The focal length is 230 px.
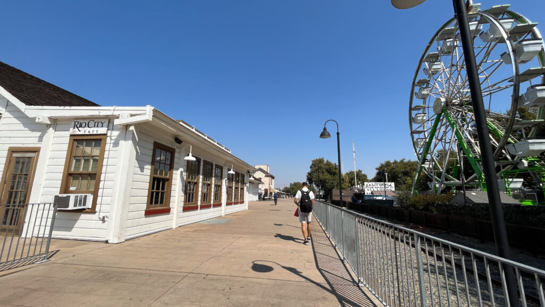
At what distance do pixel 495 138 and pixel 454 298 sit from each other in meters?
28.7

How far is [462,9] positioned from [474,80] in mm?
963

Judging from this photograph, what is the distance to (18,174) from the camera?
6.86 metres

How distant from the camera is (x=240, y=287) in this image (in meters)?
3.68

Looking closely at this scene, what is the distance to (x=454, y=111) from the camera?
19.9 m

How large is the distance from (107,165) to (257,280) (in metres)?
5.51

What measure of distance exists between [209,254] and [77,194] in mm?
4032

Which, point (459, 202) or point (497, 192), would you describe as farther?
point (459, 202)

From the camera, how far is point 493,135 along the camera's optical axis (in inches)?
914

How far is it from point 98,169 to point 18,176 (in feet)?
8.54

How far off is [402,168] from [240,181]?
55.7 m

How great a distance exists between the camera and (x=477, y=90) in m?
2.74

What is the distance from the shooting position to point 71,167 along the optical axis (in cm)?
675

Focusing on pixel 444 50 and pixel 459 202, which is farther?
pixel 444 50

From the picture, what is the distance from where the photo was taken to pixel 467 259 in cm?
720

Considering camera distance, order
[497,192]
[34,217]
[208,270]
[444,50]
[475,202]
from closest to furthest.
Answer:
[497,192] < [208,270] < [34,217] < [475,202] < [444,50]

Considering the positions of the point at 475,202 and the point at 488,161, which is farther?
the point at 475,202

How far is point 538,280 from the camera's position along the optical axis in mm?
1477

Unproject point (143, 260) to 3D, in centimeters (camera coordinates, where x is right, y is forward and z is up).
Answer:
(-270, 482, -224)

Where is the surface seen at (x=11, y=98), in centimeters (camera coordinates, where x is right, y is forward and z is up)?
(-782, 691, 165)

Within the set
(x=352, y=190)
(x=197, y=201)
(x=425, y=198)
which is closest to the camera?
(x=197, y=201)

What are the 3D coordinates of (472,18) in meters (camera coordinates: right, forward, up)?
(14.12, 16.27, 9.51)

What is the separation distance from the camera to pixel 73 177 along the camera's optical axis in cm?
679
